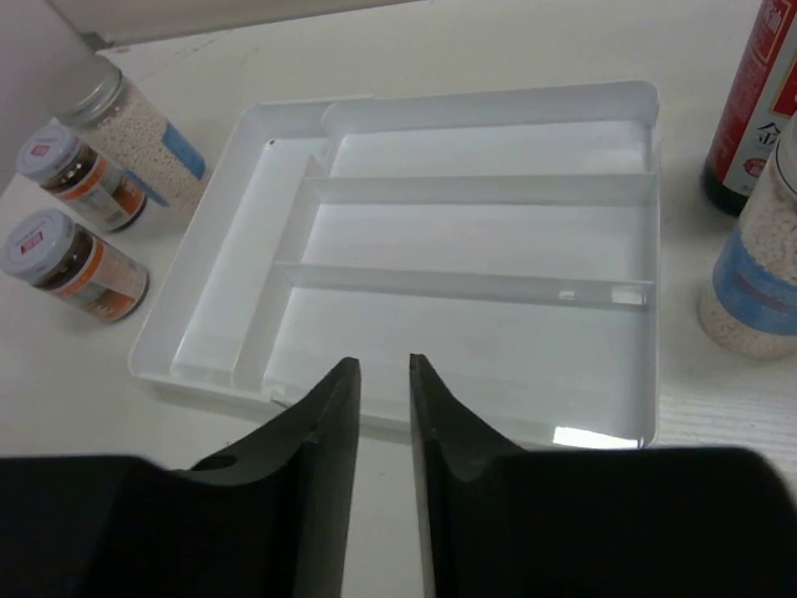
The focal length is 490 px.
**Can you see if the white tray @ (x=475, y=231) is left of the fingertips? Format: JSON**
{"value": false}

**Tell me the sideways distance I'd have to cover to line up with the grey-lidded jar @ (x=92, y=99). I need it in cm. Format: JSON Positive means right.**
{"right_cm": -21.2}

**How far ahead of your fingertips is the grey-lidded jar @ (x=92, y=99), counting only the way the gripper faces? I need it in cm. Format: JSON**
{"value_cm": 25.2}

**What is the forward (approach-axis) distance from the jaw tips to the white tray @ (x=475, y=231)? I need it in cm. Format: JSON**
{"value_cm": 19.8}

